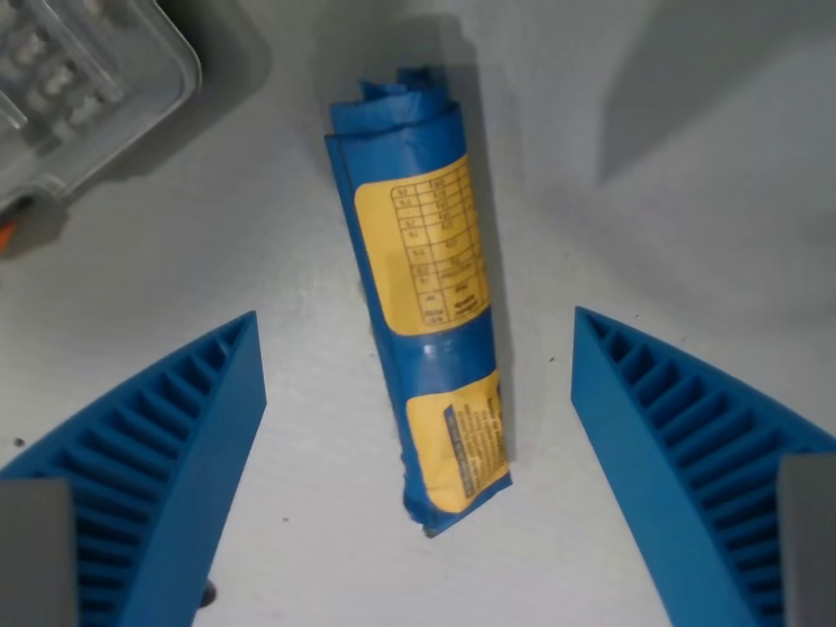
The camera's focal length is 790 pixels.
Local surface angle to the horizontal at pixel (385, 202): 19°
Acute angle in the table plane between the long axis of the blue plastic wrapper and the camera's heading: 7°
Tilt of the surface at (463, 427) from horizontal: 12°
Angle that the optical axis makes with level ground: 65°
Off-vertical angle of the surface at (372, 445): 90°
